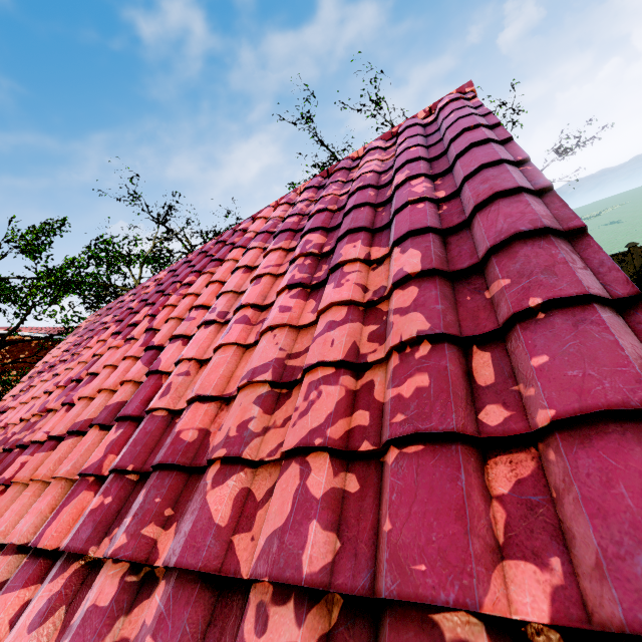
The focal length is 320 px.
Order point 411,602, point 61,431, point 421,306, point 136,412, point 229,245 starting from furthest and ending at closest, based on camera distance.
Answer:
point 229,245
point 61,431
point 136,412
point 421,306
point 411,602

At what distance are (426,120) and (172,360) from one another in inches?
172

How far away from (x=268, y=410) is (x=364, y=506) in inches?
33.0

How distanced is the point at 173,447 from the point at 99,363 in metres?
3.38

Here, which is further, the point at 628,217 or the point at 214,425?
the point at 628,217

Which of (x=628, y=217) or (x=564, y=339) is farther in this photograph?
(x=628, y=217)

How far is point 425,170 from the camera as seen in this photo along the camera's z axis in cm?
293

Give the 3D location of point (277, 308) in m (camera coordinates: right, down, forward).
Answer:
(-0.35, -0.10, 2.57)

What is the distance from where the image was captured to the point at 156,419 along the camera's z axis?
2512 mm

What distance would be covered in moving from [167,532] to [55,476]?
5.99 ft

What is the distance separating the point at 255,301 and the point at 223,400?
103 cm

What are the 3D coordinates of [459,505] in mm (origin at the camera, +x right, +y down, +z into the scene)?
(430, 570, 994)

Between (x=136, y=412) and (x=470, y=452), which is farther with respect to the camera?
(x=136, y=412)

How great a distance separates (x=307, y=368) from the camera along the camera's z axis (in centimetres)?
186

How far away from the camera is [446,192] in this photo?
253cm

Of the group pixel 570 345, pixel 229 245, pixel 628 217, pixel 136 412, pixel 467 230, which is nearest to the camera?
pixel 570 345

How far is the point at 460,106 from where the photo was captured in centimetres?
358

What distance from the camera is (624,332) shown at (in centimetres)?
111

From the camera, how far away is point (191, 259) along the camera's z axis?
6.51m

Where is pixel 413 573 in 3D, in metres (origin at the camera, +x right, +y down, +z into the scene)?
(0.26, 0.72, 0.91)

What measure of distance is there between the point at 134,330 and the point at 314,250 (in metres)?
3.24

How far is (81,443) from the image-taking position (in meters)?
2.96

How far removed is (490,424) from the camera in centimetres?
117
